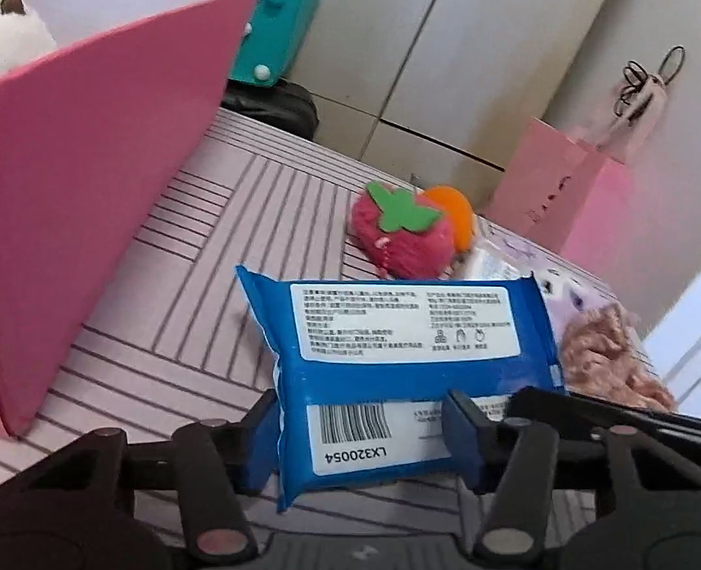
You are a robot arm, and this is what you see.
Could you work out the distance between the spot at 94,498 and the blue wipes pack at 401,328, in millimetres?
I get 120 millimeters.
If you measured from the camera, how much farther would the panda plush at 0,38 be than the open pink box at 81,198, in millimetres?
The panda plush at 0,38 sits 65 millimeters further back.
Looking at this photo, what's the depth of the spot at 479,8, in millimetres?
Approximately 878 millimeters.
Depth estimate for the blue wipes pack at 401,328, please. Give it in millimetres.
Somewhere near 168 millimeters.
Give the depth of the spot at 141,453 relative to the camera. Give it in millimetres.
Roughly 90 millimeters from the viewpoint.
What is the distance between the camera and the spot at 295,150, in millimetres?
I'd estimate 357 millimeters.
depth check: the spot at 328,315 vs the spot at 333,31, which is farther
The spot at 333,31 is more distant.
